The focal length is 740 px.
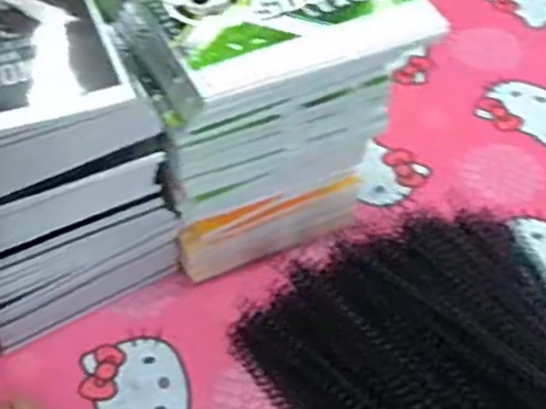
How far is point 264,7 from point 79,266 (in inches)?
8.16

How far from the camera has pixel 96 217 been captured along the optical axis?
18.06 inches

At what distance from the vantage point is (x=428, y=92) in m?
0.725

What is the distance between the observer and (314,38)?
41.0cm

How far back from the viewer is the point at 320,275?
1.685ft

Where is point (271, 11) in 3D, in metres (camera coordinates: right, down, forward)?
(-0.003, -0.108, 0.421)

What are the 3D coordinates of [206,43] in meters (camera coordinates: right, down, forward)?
(-0.037, -0.086, 0.397)

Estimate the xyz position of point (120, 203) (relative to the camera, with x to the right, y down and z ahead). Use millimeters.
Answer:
(-99, -1, 464)

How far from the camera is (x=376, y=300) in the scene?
49.6 cm

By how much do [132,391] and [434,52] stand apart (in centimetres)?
44.3

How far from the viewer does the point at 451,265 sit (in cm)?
52.9

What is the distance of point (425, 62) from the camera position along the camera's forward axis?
742mm

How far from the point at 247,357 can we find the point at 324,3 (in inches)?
9.66

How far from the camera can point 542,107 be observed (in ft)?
2.344

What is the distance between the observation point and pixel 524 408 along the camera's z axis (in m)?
0.442
